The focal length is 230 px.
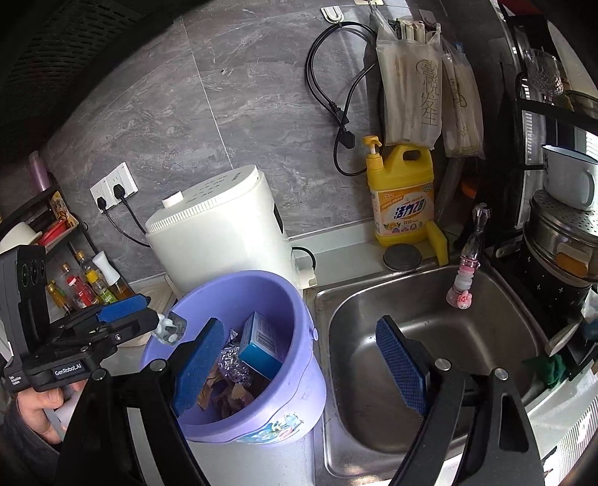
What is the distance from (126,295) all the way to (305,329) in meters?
0.68

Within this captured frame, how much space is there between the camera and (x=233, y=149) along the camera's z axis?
16.83 inches

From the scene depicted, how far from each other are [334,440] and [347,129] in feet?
1.70

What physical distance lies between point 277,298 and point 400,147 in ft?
1.16

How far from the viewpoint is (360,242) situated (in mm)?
538

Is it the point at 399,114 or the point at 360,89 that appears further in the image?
the point at 360,89

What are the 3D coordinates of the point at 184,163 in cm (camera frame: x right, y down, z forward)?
(-25.5, -20.5, 43.4)

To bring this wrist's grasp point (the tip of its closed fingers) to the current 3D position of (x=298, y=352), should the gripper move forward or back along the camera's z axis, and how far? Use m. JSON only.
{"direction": "forward", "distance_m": 0.025}

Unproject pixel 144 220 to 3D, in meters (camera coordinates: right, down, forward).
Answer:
(-0.410, -0.096, 0.502)

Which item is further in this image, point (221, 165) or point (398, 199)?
point (221, 165)

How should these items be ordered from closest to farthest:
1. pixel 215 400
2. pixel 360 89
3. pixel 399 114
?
pixel 215 400
pixel 399 114
pixel 360 89

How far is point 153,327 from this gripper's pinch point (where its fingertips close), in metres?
0.12

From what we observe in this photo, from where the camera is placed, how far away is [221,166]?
44.7cm

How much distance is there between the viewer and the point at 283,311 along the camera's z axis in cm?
25.0

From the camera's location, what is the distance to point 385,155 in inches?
15.58

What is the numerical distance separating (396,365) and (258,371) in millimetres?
171

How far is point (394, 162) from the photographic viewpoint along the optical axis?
37.9cm

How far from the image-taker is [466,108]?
27.8cm

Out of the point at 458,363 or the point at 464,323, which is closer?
the point at 458,363

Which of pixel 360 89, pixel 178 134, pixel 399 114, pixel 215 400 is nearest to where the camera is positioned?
pixel 215 400

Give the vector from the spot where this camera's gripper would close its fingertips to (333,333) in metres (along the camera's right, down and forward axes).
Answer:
(0.059, 0.098, 0.251)

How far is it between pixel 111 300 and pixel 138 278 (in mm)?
121

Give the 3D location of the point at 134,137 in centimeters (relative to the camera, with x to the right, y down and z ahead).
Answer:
(-38.5, -27.9, 38.0)

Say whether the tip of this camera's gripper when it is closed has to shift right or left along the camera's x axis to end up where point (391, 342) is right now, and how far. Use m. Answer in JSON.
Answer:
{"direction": "right", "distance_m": 0.042}

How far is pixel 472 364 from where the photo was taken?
0.34m

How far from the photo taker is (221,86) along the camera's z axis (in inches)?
13.64

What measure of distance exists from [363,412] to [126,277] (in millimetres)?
779
